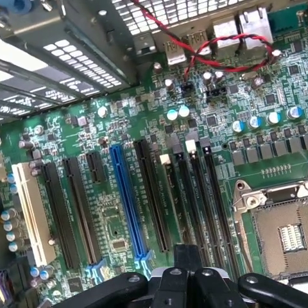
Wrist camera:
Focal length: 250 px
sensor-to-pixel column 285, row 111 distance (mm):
185
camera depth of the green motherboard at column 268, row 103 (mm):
187
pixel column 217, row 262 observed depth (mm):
196
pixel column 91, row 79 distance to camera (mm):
170
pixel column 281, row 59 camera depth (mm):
184
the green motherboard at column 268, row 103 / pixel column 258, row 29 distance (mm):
53
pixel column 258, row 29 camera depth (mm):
159
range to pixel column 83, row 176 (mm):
216
